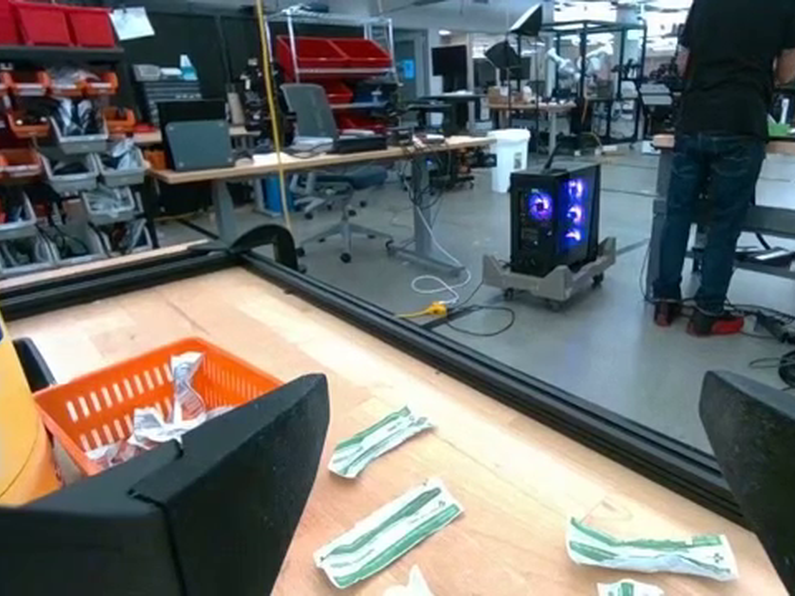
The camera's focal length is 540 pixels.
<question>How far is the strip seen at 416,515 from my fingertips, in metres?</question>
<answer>0.244</answer>
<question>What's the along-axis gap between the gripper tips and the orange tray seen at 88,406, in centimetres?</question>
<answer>21.4</answer>
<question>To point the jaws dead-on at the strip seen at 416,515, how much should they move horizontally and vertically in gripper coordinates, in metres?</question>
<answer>left 0.038, down 0.180</answer>
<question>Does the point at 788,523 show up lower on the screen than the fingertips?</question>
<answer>yes</answer>
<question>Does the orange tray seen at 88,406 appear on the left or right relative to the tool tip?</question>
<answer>left</answer>
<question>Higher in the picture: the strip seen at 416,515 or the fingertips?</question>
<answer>the fingertips</answer>
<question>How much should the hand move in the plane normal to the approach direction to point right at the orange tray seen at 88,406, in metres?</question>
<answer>left 0.264, down 0.138</answer>
